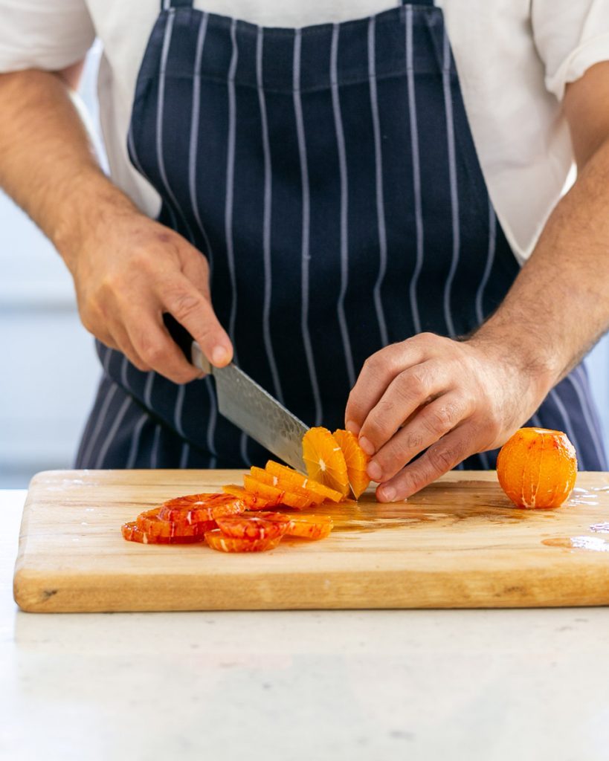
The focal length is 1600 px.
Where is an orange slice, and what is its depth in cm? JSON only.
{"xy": [200, 507], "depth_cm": 120.7}
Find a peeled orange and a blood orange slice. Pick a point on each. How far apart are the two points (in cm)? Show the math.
Peeled orange: pixel (537, 468), depth ≈ 129.8 cm
Blood orange slice: pixel (155, 539), depth ≈ 120.1 cm
Gap in the image plane ≈ 30.4 cm
Depth gap = 129.8 - 120.1 = 9.7 cm
Straight-line distance = √(gap in the image plane² + depth gap²) = √(30.4² + 9.7²) = 31.9 cm
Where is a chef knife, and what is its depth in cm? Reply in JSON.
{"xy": [254, 409], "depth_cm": 144.4}
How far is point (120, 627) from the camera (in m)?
1.10
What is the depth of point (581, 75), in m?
1.46
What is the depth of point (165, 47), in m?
1.55
